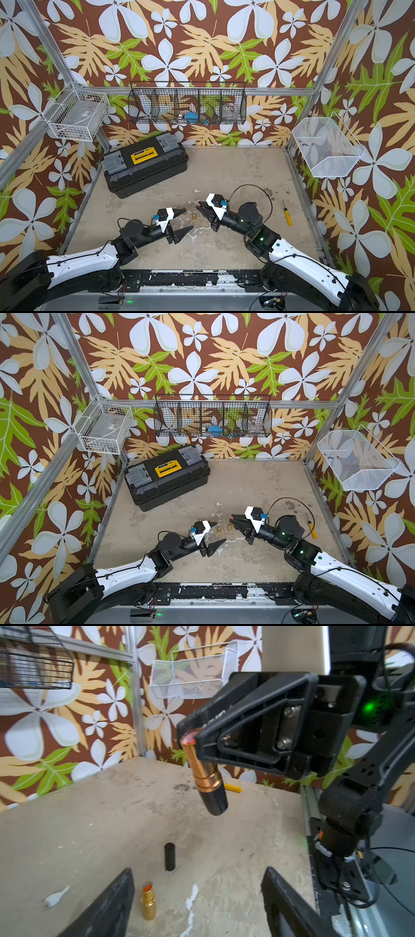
From the look of it, the white scrap seen at (56, 898) is 26.5cm from the camera.
From the lens, the cap seen at (169, 856) is about 30.9cm away.
In camera coordinates, the lipstick seen at (204, 777) has a depth of 11.9cm.
The Euclidean distance from the lipstick seen at (204, 777) to the spot at pixel (51, 775) measures 65.9cm.
Seen from the camera, the small gold tube seen at (149, 901) lies at a depth of 23.7cm.
